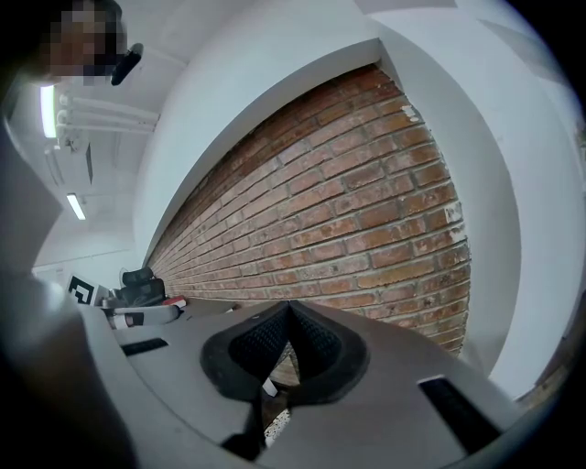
depth of the spot at x=260, y=228 -> Approximately 547 mm
Less than 150 mm from the camera: is that where the spot at x=407, y=277 is? -> No
Estimate the real-world distance between the spot at x=274, y=249 and the spot at x=396, y=124. -> Approximately 588 mm
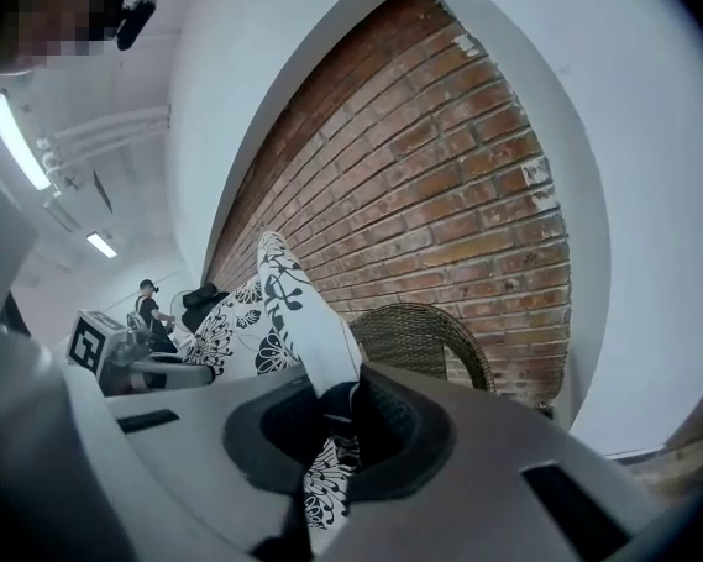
depth of the spot at x=320, y=282 -> Approximately 846 mm
Less than 180 mm from the camera: is that where the spot at x=447, y=164 is? -> No
Estimate the real-world distance between the spot at x=408, y=113 and the spot at x=320, y=282. -> Approximately 708 mm
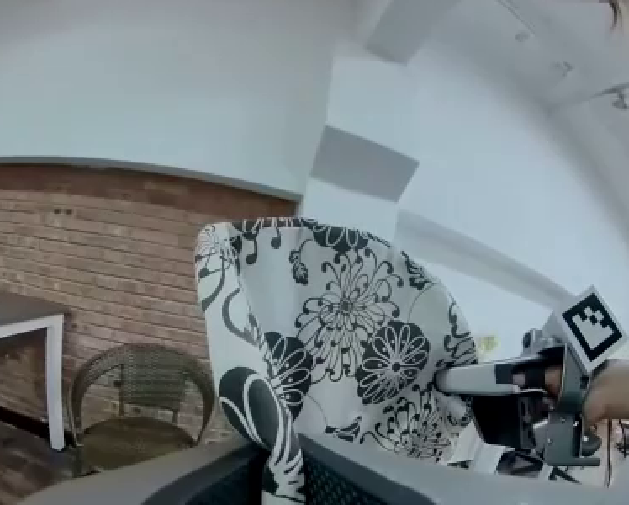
depth of the spot at x=162, y=174 -> Approximately 1080 mm
Less than 400 mm from the camera: is that where the spot at x=84, y=204 is? -> No
Estimate the real-world distance between the spot at x=162, y=174 and the spot at x=96, y=320. -> Approximately 757 mm
